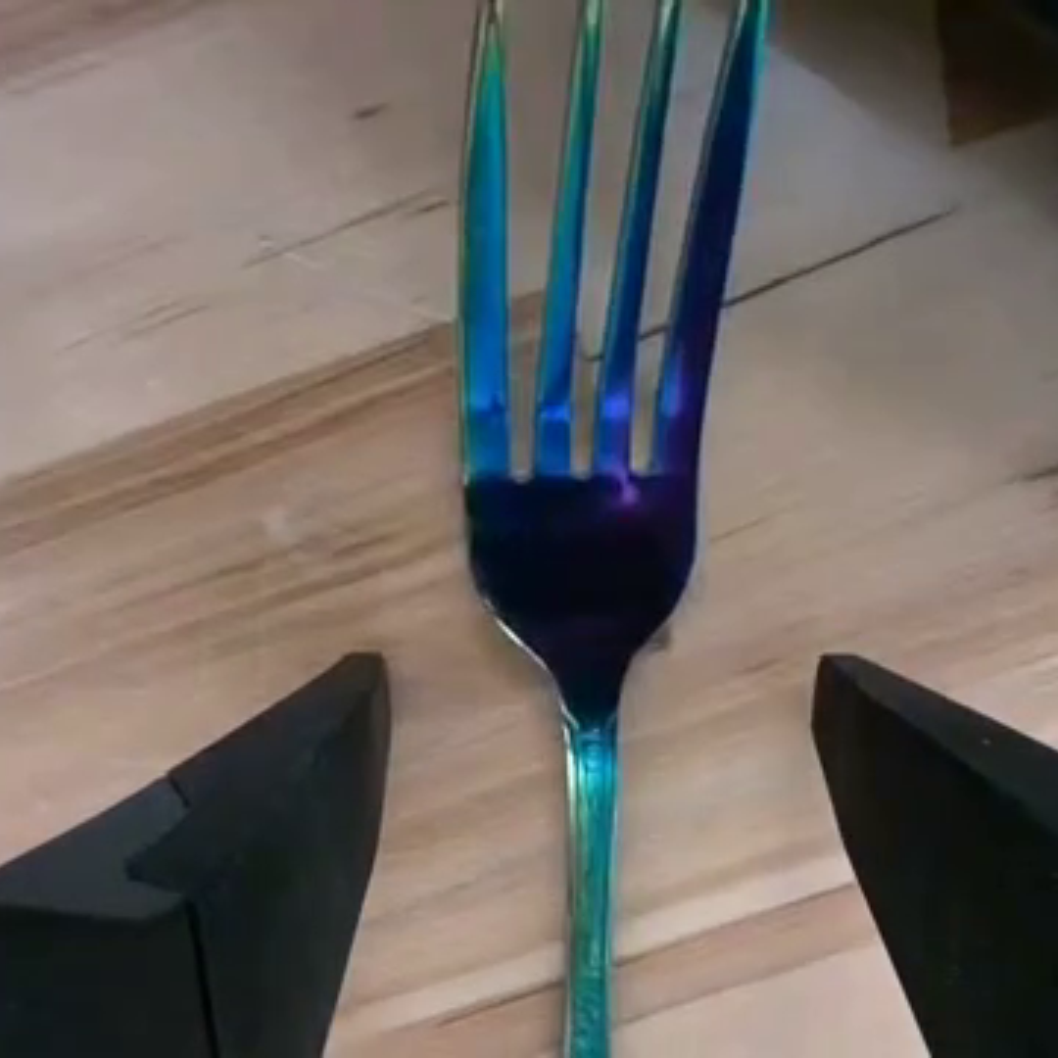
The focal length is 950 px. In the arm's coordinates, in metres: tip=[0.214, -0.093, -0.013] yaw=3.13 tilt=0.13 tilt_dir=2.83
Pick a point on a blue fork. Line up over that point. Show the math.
Blue fork: pixel (586, 551)
Where the gripper would land: (616, 701)
Error right in the picture ≈ -0.005 m
Error up in the picture ≈ 0.022 m
Picture right, in the arm's axes = (cos(yaw), sin(yaw)) = (cos(3.13), sin(3.13)) = (-1.000, 0.012)
Picture up, in the arm's axes = (-sin(yaw), cos(yaw)) = (-0.012, -1.000)
Move = error right × picture right + error up × picture up = -0.005 × (-1.000, 0.012) + 0.022 × (-0.012, -1.000) = (0.005, -0.022) m
Goal = tip + move = (0.214, -0.093) + (0.005, -0.022) = (0.219, -0.115) m
Length of the move = √(0.005² + (-0.022)²) = 0.023 m
Lined up before moving (within 0.02 m)? 0.023 ≥ 0.02, so no
